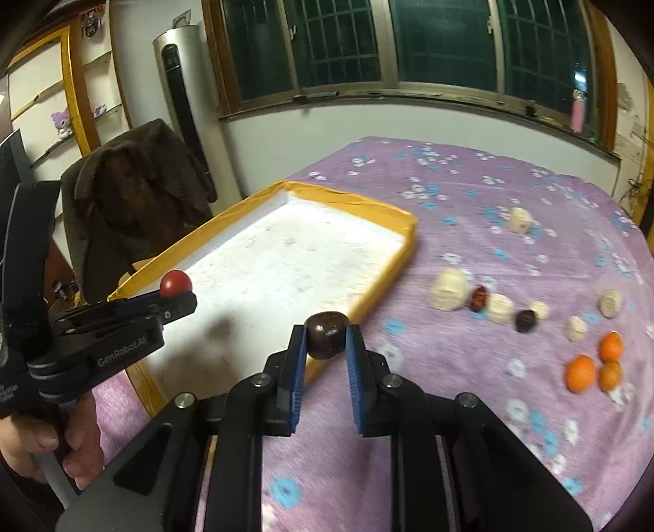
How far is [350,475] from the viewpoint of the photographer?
0.403 ft

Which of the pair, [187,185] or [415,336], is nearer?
[415,336]

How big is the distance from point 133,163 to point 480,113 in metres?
1.497

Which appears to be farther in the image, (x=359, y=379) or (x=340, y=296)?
(x=340, y=296)

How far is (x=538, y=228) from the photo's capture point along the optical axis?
0.908 feet

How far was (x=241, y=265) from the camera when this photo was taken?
0.289m

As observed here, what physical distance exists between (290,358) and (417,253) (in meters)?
0.229

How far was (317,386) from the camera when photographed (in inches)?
6.95

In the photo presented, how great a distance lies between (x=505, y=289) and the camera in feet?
0.697

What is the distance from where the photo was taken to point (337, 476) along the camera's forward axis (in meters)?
0.123

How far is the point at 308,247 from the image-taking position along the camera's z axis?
11.80 inches

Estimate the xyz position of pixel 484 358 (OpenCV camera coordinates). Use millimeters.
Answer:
(133, 73, 168)

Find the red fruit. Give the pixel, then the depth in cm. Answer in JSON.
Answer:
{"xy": [176, 283], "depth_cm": 17.5}

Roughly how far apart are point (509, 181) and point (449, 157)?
0.161m

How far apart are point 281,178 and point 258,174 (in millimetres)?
234

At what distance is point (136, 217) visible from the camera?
0.720m

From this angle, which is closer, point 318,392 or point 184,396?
point 184,396

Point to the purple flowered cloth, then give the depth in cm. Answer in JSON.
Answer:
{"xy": [470, 184], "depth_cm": 39.7}

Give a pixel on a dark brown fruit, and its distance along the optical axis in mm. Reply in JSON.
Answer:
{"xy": [326, 334], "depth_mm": 113}

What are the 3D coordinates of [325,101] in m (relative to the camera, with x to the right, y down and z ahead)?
(0.005, -0.974, 1.223)
